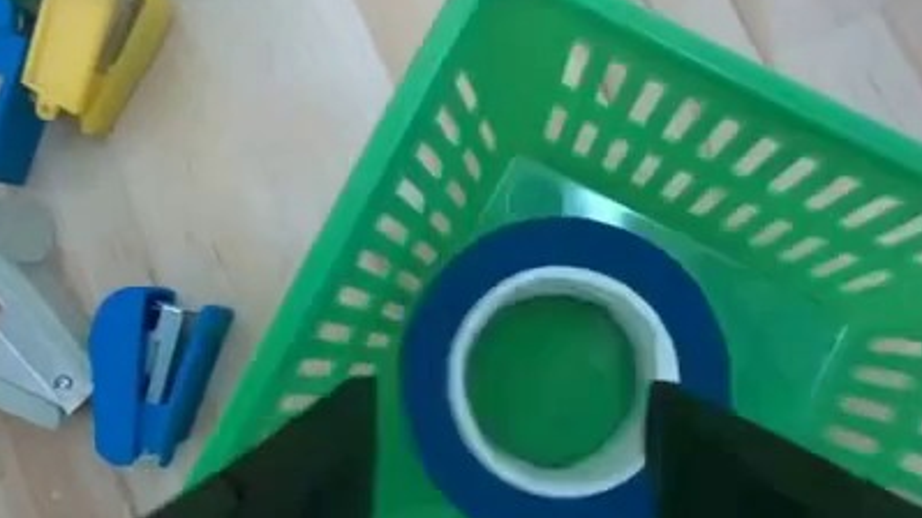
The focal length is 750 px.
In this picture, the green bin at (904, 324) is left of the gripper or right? Right
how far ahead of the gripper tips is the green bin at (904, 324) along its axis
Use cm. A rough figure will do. 3 centimetres
